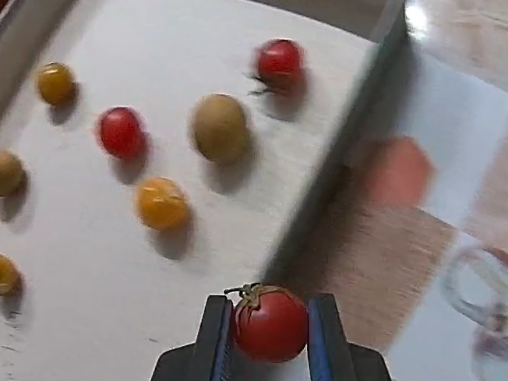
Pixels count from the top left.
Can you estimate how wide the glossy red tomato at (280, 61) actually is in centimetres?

2.0 cm

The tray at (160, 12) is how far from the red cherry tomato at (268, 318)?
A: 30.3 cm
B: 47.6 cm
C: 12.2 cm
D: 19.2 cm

D

